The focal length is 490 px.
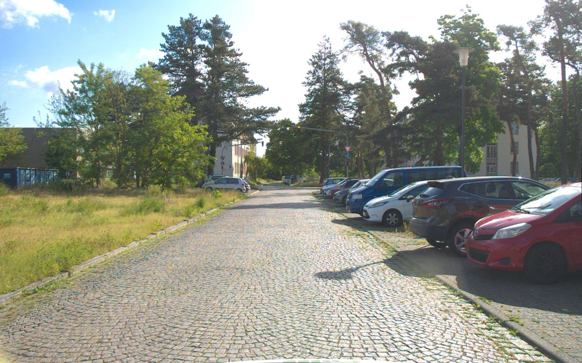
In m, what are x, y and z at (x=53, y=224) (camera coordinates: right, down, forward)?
(-7.30, 1.34, 14.78)

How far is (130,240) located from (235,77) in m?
51.5

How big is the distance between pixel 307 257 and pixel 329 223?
24.6 ft

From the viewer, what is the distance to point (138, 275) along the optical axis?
7.80 meters

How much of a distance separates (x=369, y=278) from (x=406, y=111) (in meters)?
38.4

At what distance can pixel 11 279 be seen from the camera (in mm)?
7004

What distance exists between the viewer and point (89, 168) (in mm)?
39208

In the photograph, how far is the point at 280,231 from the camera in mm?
13960

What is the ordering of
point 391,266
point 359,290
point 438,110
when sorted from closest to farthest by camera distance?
point 359,290
point 391,266
point 438,110

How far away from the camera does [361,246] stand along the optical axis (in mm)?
11272

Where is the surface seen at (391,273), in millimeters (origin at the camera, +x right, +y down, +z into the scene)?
(1583, 1495, 8076)

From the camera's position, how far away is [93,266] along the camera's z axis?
893 cm

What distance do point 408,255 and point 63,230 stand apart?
373 inches

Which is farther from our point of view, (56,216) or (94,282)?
(56,216)

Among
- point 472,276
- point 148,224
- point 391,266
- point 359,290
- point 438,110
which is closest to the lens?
point 359,290

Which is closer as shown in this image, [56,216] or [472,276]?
[472,276]

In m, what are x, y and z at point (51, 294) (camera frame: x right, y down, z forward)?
(-3.36, 1.52, 6.73)

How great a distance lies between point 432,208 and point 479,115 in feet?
149

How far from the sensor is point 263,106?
208 ft

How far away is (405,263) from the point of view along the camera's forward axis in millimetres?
9423

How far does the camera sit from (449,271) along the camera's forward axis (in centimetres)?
840

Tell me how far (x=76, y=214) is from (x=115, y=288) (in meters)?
11.1

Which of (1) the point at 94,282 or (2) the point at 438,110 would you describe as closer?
(1) the point at 94,282
